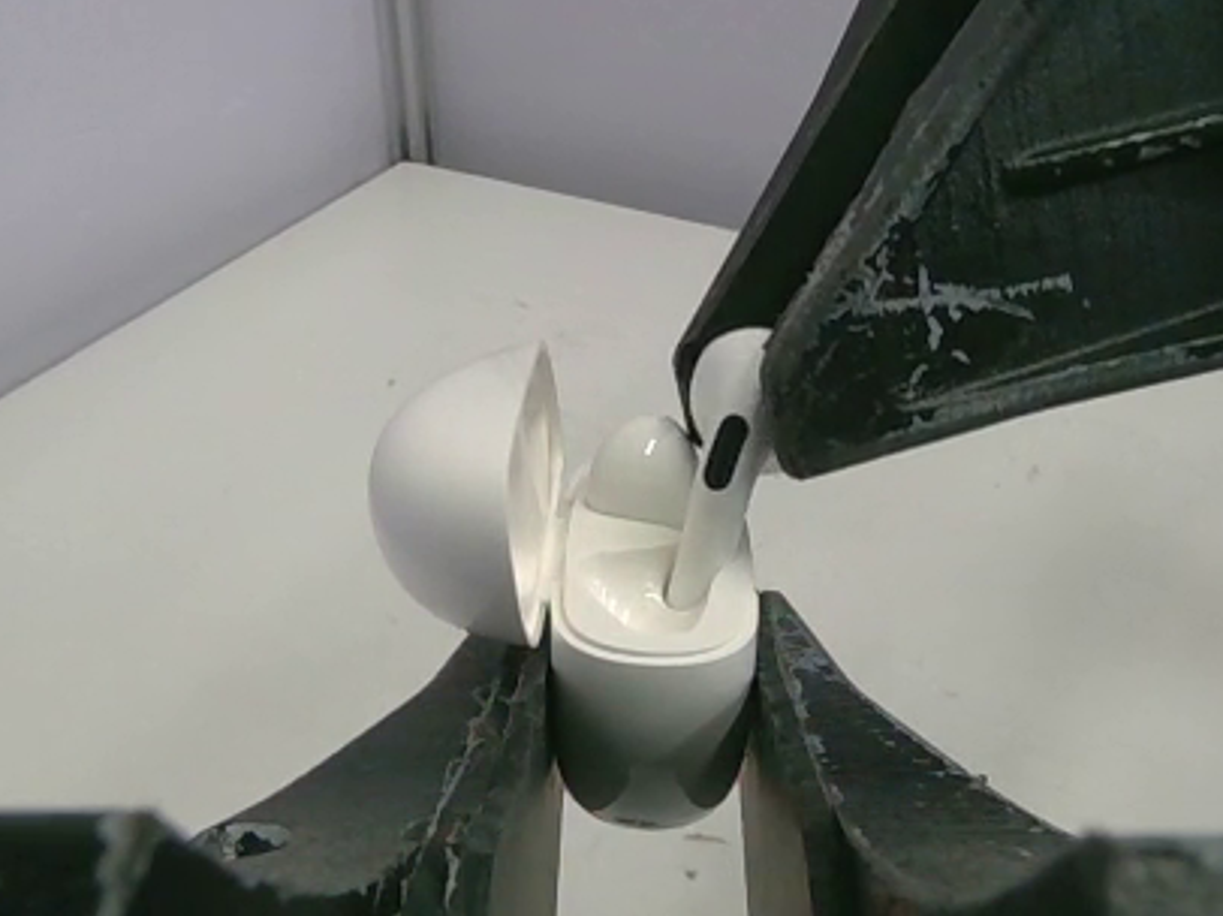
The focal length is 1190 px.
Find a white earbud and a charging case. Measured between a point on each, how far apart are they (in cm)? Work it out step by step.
White earbud: at (730, 417), depth: about 12.2 cm
Charging case: at (522, 555), depth: about 11.6 cm
Difference across the image: about 2.5 cm
Depth difference = 12.2 - 11.6 = 0.6 cm
Straight-line distance = sqrt(difference across the image^2 + depth difference^2) = sqrt(2.5^2 + 0.6^2) = 2.6 cm
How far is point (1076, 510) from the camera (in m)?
0.60
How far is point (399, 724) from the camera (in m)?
0.10
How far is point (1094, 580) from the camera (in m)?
0.56
